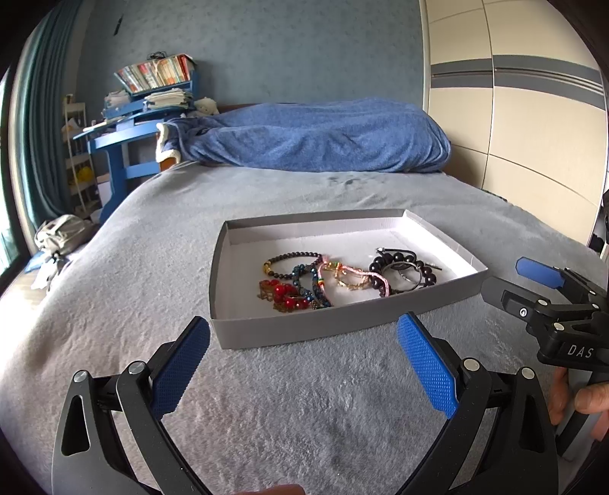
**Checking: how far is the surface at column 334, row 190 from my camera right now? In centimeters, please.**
58.9 cm

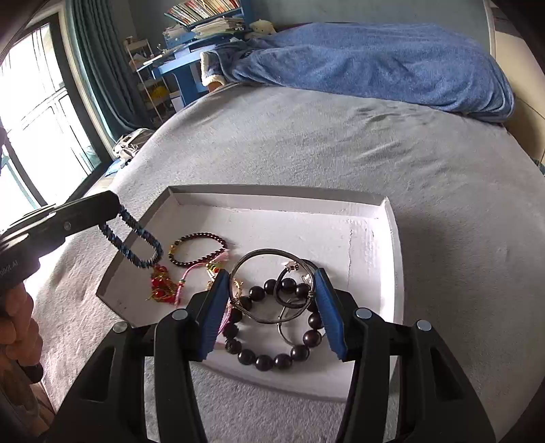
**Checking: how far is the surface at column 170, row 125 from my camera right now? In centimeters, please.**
54.2 cm

